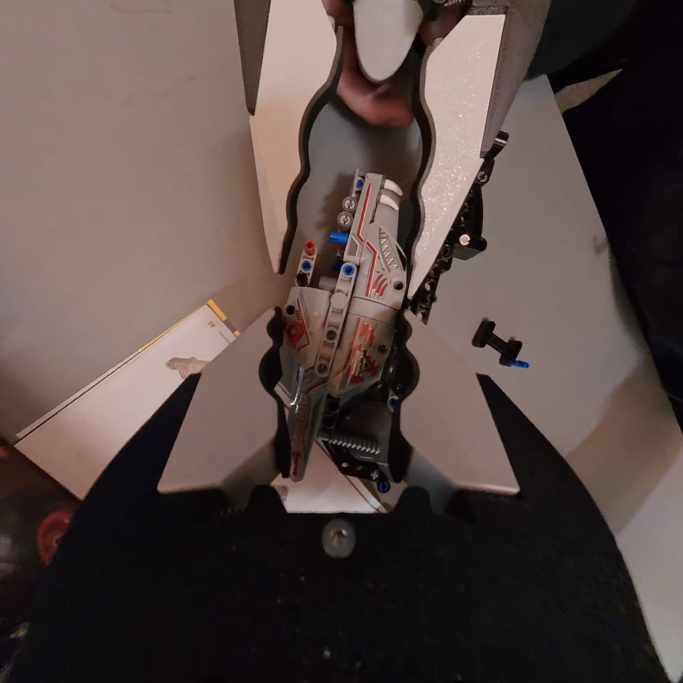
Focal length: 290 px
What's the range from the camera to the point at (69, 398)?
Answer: about 16.1 cm
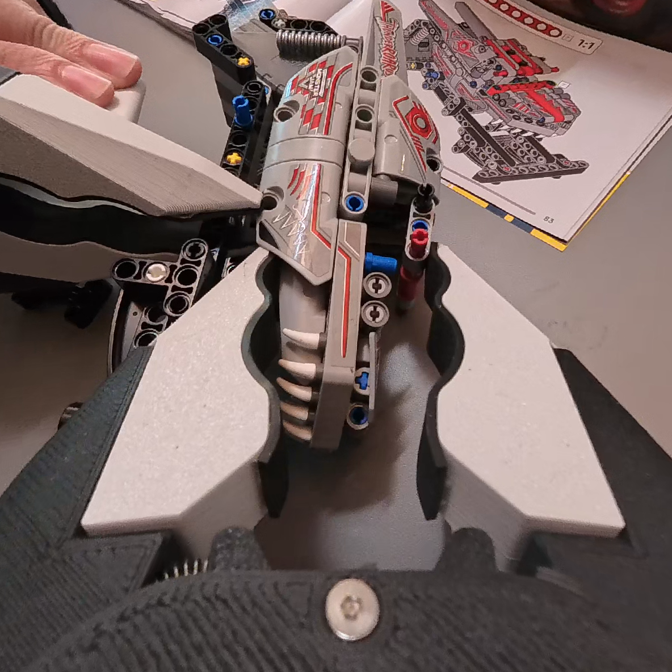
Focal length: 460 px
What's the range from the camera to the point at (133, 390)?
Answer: about 8.5 cm
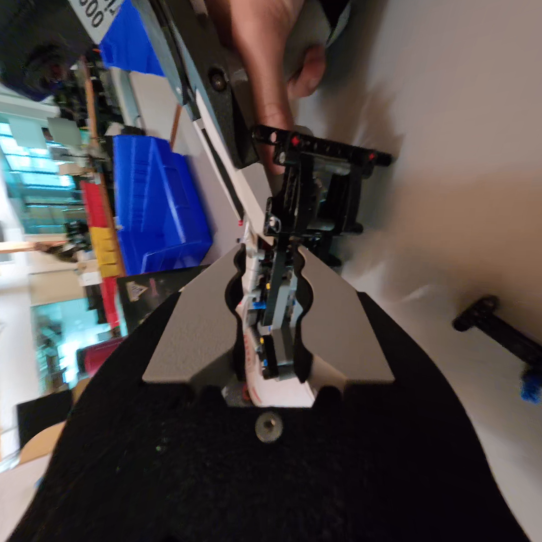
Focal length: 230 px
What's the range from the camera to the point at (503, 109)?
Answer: about 10.3 cm
